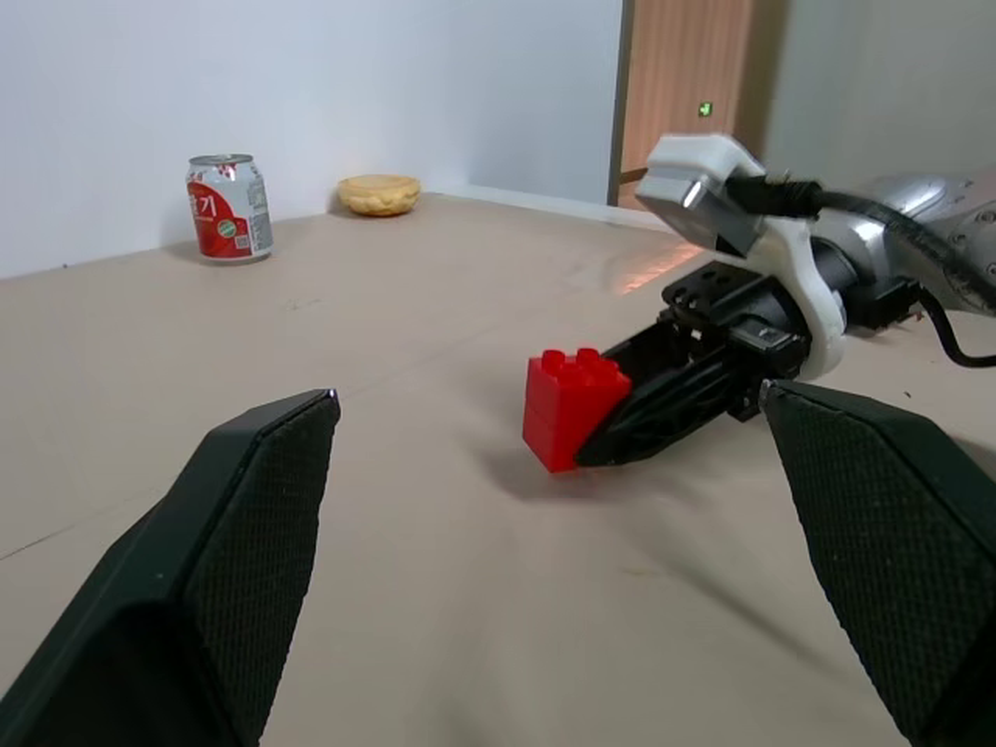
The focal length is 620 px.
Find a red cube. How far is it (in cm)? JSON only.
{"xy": [575, 408], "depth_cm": 23.4}
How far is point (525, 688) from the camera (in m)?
0.175
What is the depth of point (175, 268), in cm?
57.0
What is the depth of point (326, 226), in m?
0.735
